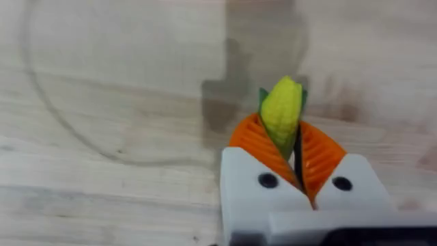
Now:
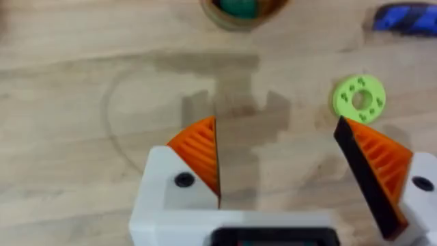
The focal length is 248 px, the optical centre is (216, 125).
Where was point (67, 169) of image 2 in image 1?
[33, 111]
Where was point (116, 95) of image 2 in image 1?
[148, 11]
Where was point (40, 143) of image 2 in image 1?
out of view
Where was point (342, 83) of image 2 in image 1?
out of view
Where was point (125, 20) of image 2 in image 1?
out of view
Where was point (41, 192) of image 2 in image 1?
out of view
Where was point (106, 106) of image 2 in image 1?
[125, 27]
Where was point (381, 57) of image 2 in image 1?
out of view
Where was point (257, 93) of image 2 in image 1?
[377, 91]
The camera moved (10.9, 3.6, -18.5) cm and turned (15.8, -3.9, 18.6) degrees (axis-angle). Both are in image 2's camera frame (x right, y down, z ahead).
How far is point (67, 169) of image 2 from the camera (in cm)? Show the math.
Match in image 1: (33, 111)
Lens distortion: small
Corrected for the turn = (33, 111) rotated by (-15.8, 3.9, -18.6) degrees = (65, 236)
Parallax in y = 236 - 169 = 67 px
Pixels from centre = 236 - 125 = 111 px
Depth = (focal length * move down - pixels from centre * move ahead) / parallax = (248 * 3.6 - 111 * (-18.5)) / 67 = (892.8 - (-2053.5)) / 67 = 2946.3 / 67 = 44.0 cm
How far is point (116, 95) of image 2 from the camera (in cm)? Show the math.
Match in image 1: (148, 11)
Lens distortion: small
Corrected for the turn = (148, 11) rotated by (-15.8, 3.9, -18.6) degrees = (150, 108)
Parallax in x = 150 - 116 = 34 px
Pixels from centre = 150 - 216 = -66 px
Depth = (focal length * move right - pixels from centre * move ahead) / parallax = (248 * 10.9 - (-66) * (-18.5)) / 34 = (2703.2 - 1221) / 34 = 1482.2 / 34 = 43.6 cm
